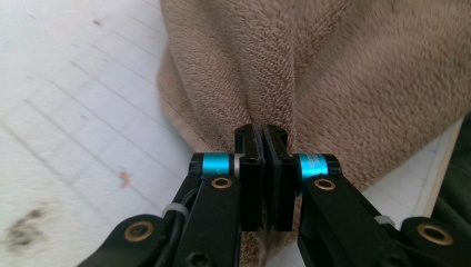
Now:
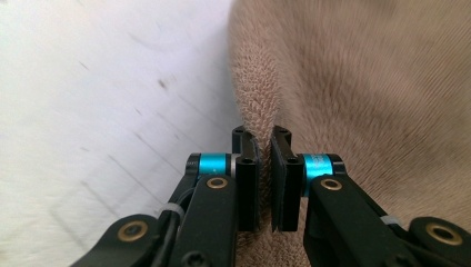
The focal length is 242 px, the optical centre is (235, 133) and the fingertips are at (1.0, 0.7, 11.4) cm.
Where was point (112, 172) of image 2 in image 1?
[52, 92]
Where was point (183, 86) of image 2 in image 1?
[115, 22]
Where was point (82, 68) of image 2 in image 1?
[29, 18]
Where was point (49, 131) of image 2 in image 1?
out of view
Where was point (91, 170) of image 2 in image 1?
[32, 91]
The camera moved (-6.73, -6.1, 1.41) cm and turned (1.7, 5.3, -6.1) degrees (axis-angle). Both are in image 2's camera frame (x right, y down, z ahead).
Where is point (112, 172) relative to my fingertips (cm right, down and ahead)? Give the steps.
Match in image 1: (52, 92)
Lens distortion: small
With the camera's turn undone = (52, 92) rotated by (-1.7, -5.3, 6.1) degrees = (21, 75)
Disparity in y = 75 - 172 = -97 px
Pixels from centre = 75 - 133 = -58 px
Depth = (focal length * move down - pixels from centre * move ahead) / disparity = (242 * (-6.1) - (-58) * 1.41) / (-97) = (-1476.2 - (-81.78)) / (-97) = -1394.42 / (-97) = 14.4 cm
Right of the camera = (x - centre x) * depth / focal length = (112 - 235) * 14.4 / 242 = -7.3 cm
Down from the camera = (y - centre y) * depth / focal length = (172 - 133) * 14.4 / 242 = 2.3 cm
From the fingertips = (right, down, depth) - fingertips = (-7.3, 2.3, 14.4) - (1.0, 0.7, 11.4) = (-8.3, 1.6, 3.0) cm
Between the fingers? no
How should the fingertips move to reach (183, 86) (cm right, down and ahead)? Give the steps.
Match in image 1: (115, 22)
Lens distortion: small
With the camera's turn undone = (115, 22) rotated by (-1.7, -5.3, 6.1) degrees = (101, 12)
Disparity in x = 101 - 183 = -82 px
Pixels from centre = 101 - 235 = -134 px
Depth = (focal length * move right - pixels from centre * move ahead) / disparity = (242 * (-6.73) - (-134) * 1.41) / (-82) = (-1628.66 - (-188.94)) / (-82) = -1439.72 / (-82) = 17.6 cm
Right of the camera = (x - centre x) * depth / focal length = (183 - 235) * 17.6 / 242 = -3.8 cm
Down from the camera = (y - centre y) * depth / focal length = (86 - 133) * 17.6 / 242 = -3.4 cm
From the fingertips = (right, down, depth) - fingertips = (-3.8, -3.4, 17.6) - (1.0, 0.7, 11.4) = (-4.8, -4.1, 6.2) cm
Between the fingers? no
